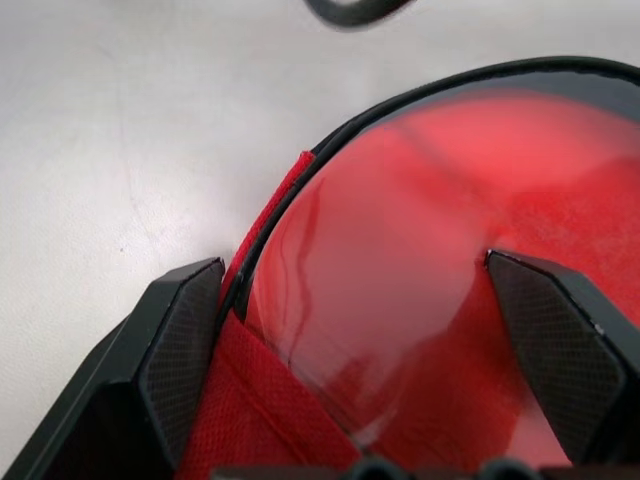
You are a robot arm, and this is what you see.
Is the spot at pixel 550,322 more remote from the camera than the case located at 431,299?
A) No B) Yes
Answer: A
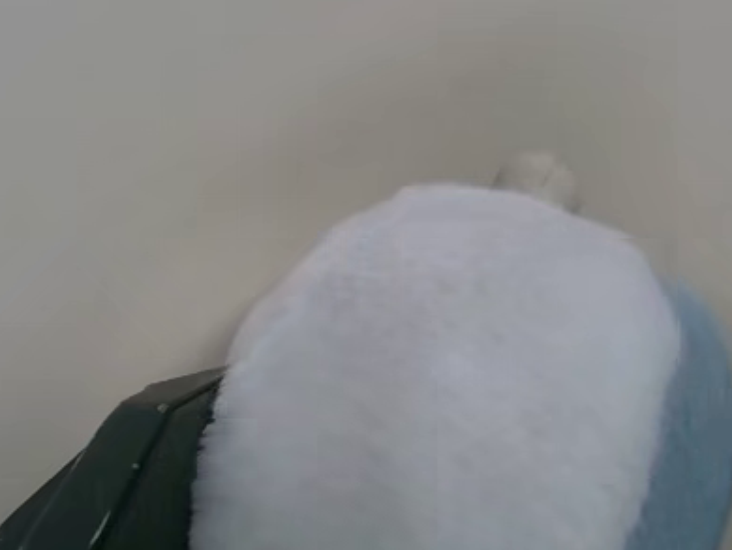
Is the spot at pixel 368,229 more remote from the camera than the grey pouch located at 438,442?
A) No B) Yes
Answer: B
